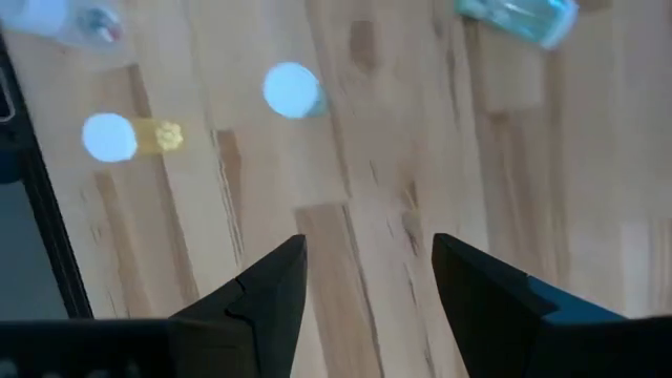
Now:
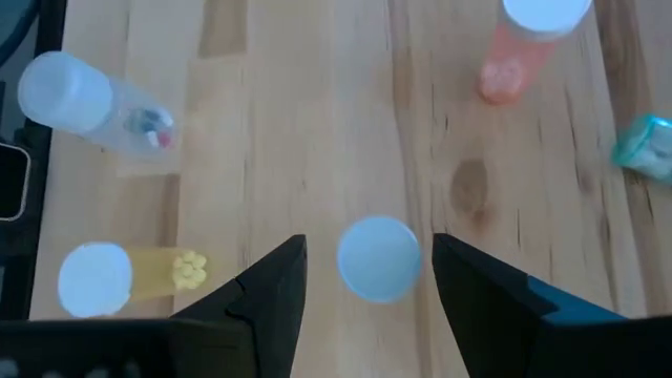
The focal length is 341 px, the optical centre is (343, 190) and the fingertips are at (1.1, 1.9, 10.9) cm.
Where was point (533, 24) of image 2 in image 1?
out of view
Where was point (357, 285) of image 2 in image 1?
[282, 107]
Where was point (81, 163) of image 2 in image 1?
[44, 65]
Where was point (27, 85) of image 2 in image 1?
out of view
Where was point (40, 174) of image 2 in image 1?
[12, 80]
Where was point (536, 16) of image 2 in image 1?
out of view
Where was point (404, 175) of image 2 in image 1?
[314, 41]
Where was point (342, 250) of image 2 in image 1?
[269, 87]
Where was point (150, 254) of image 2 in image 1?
[139, 123]
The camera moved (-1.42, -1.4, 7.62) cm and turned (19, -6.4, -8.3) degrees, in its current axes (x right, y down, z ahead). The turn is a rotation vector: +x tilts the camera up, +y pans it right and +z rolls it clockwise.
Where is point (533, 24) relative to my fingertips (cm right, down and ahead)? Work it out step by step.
Match in image 1: out of view, so can't triangulate
Estimated depth ≈ 10.6 cm
Right of the camera = (x − centre x) × depth ÷ focal length = (533 − 343) × 10.6 ÷ 341 = 5.9 cm
Down from the camera = (y − centre y) × depth ÷ focal length = (24 − 190) × 10.6 ÷ 341 = -5.2 cm
From the fingertips = (right, down, depth) − fingertips = (5.9, -5.2, 10.6) − (1.1, 1.9, 10.9) = (4.8, -7.1, -0.3) cm
Between the fingers? no
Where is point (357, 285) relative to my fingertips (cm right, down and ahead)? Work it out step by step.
Match in image 1: (282, 107)
Lens distortion: small
Without the rotation = (282, 107) rotated by (-19, 6.4, 8.3) degrees = (326, 217)
Shift in y = 217 − 285 = -68 px
Pixels from centre = 217 − 190 = 27 px
Depth = (focal length × move down − pixels from centre × move ahead) ÷ shift = (341 × (-1.4) − 27 × 7.62) ÷ (-68) = (-477.4 − 205.74) ÷ (-68) = -683.14 ÷ (-68) = 10.0 cm
Right of the camera = (x − centre x) × depth ÷ focal length = (357 − 343) × 10.0 ÷ 341 = 0.4 cm
Down from the camera = (y − centre y) × depth ÷ focal length = (285 − 190) × 10.0 ÷ 341 = 2.8 cm
From the fingertips = (right, down, depth) − fingertips = (0.4, 2.8, 10.0) − (1.1, 1.9, 10.9) = (-0.7, 0.9, -0.9) cm
Between the fingers? yes
